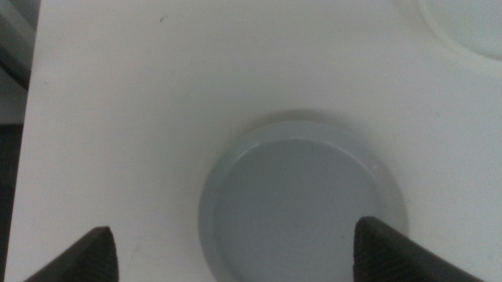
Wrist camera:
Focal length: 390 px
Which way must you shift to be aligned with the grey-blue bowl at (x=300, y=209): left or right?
Right
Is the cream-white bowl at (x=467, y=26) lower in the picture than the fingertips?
No
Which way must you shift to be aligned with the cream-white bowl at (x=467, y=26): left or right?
Right
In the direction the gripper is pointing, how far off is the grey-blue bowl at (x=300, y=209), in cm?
Roughly 21.8 cm
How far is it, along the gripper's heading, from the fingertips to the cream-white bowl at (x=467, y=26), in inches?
Roughly 13.7 in
